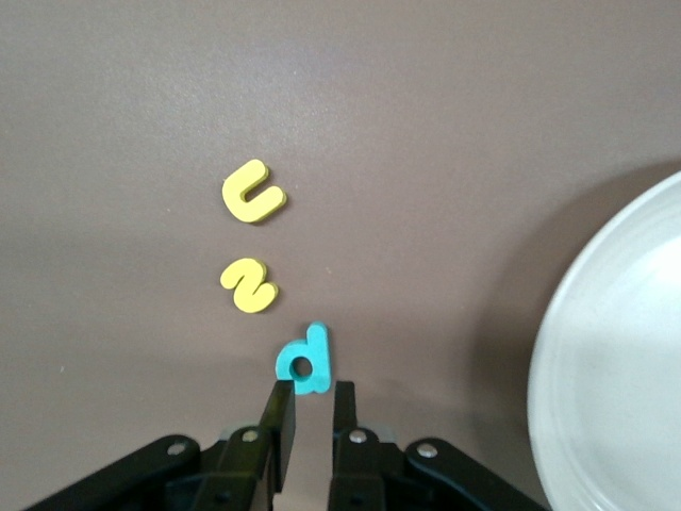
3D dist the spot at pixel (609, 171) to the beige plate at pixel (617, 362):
3 inches
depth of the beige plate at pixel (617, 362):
7 inches
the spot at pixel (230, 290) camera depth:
8 inches
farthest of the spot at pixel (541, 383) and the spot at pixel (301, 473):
The spot at pixel (301, 473)
